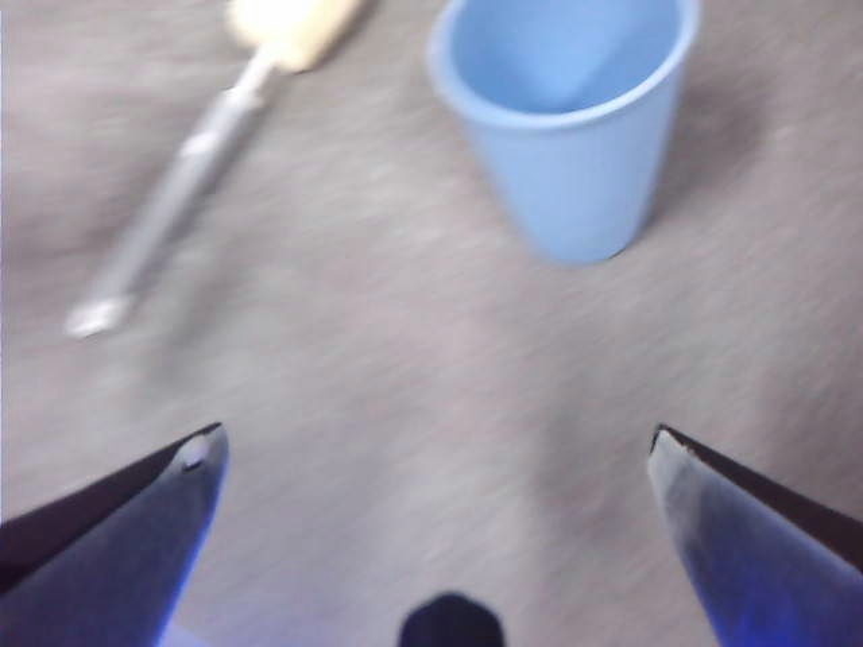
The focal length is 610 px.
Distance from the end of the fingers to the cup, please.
About 182 mm.

